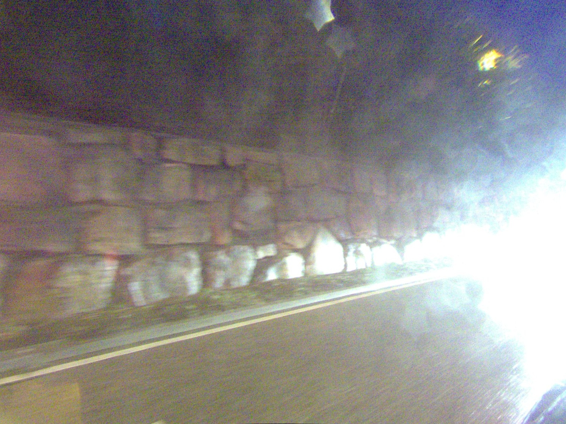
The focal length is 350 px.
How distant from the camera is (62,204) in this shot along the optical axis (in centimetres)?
468

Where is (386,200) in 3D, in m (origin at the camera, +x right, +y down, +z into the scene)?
(2.76, -0.29, 9.37)

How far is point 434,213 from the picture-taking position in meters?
10.9

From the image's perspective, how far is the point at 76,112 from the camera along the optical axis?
782 cm

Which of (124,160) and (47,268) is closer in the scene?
(47,268)

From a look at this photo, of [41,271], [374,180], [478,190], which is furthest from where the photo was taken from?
[478,190]

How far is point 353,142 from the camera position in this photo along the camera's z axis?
14.7 meters

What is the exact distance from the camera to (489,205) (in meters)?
13.3

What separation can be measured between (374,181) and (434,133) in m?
14.1

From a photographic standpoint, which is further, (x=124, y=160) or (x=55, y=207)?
(x=124, y=160)

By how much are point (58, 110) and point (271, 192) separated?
5.00 metres

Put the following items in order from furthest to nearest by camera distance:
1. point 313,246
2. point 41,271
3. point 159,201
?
1. point 313,246
2. point 159,201
3. point 41,271

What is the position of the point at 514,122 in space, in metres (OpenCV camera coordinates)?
(15.94, -5.95, 24.12)

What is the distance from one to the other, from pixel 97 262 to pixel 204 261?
1.65m

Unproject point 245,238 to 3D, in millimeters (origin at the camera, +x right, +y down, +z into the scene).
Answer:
(-682, 469, 6418)

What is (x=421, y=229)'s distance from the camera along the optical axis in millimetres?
10385

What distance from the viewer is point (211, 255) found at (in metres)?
5.82

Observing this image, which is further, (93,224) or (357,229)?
(357,229)

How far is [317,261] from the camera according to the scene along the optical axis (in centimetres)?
737

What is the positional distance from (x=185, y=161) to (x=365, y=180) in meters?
4.73

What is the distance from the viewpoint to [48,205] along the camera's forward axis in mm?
4506

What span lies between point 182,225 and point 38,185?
6.40 feet

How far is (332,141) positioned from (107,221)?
37.5 ft
